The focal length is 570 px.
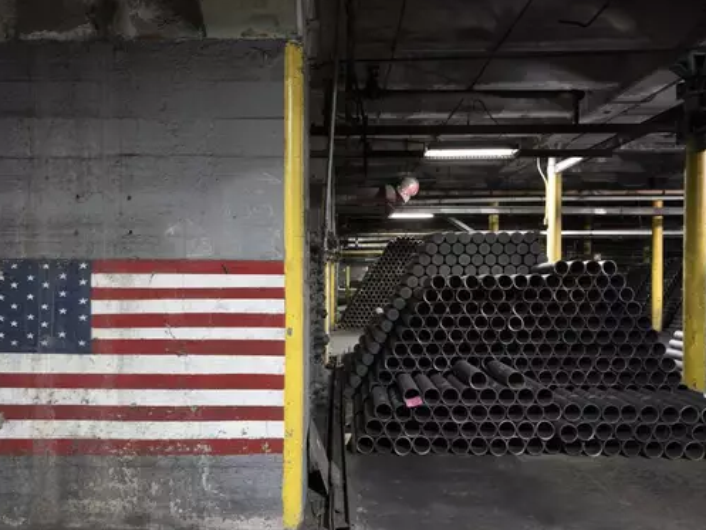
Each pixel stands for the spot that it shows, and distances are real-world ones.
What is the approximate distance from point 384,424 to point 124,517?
9.34 ft

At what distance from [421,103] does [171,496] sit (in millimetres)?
6480

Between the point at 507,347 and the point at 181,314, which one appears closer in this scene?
the point at 181,314

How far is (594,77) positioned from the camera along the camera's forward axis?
23.9ft

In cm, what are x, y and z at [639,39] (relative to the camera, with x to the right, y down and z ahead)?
(311, -246, 632)

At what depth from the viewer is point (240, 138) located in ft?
12.9

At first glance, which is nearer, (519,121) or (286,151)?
(286,151)

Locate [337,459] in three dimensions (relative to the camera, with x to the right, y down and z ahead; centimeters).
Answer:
(-15, 189, 549)

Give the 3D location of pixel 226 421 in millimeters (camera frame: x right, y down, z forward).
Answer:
(-879, 1084, 3903)

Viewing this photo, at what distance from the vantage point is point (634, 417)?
5.96 metres

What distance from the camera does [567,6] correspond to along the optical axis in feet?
19.1

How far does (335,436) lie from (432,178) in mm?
8297

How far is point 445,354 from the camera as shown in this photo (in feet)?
23.2

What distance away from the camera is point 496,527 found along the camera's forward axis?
4.11 metres

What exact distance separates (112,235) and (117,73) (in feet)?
3.72

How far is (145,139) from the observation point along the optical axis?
3.93m

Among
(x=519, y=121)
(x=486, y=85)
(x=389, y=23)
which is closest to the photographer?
(x=389, y=23)

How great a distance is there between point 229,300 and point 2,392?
171cm

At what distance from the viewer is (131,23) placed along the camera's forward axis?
3.88 meters

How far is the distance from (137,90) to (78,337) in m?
1.78

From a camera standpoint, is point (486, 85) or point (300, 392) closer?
point (300, 392)

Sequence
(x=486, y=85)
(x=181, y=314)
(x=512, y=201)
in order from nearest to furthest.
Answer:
(x=181, y=314)
(x=486, y=85)
(x=512, y=201)

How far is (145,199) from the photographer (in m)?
3.94
